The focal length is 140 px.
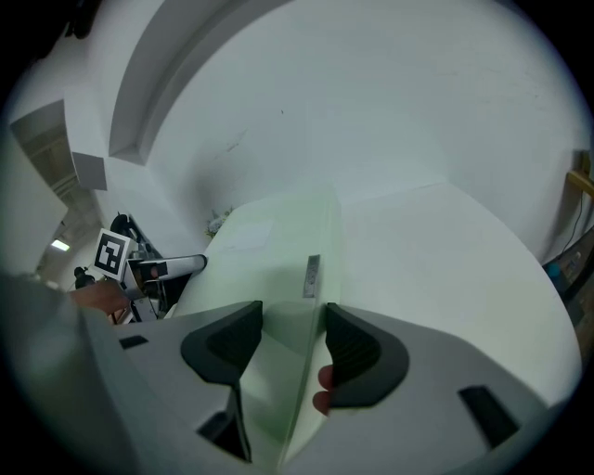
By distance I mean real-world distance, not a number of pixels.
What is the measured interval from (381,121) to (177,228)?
96.3 cm

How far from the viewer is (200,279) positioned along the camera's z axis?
6.41 inches

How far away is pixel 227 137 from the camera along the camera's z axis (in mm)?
333

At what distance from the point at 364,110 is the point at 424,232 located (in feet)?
0.92

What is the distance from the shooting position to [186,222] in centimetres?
62.4

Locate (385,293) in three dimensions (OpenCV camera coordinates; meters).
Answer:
(0.124, 0.084, 0.170)

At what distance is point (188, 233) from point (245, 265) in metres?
0.76

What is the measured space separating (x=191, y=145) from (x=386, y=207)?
2.070ft

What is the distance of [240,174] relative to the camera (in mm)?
397

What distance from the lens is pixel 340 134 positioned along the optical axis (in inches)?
10.77

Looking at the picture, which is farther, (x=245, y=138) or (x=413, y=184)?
(x=245, y=138)

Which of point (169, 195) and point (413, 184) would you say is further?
point (169, 195)

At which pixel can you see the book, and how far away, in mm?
(269,250), 156 mm

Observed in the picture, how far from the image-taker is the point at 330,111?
248 millimetres

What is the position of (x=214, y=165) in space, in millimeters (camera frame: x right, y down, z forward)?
(-274, -229, 396)

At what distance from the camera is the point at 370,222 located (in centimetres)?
28.7

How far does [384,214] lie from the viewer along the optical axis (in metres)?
0.28

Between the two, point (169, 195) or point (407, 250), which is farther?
point (169, 195)
